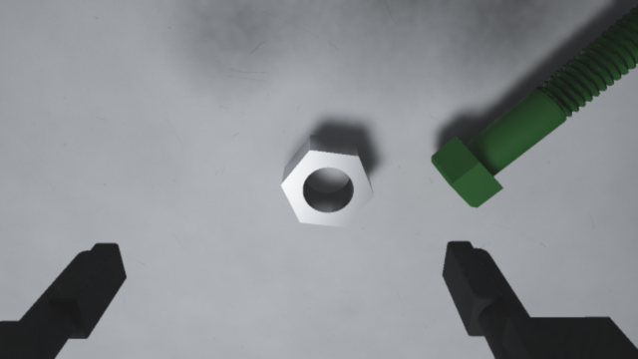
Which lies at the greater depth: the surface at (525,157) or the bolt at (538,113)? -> surface at (525,157)
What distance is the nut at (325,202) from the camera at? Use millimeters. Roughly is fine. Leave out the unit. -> 207
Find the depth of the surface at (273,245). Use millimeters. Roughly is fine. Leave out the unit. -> 231
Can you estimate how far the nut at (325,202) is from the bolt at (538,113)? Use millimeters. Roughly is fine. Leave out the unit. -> 104
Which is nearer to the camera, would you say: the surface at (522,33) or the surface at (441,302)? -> surface at (522,33)
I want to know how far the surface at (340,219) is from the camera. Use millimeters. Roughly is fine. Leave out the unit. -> 200
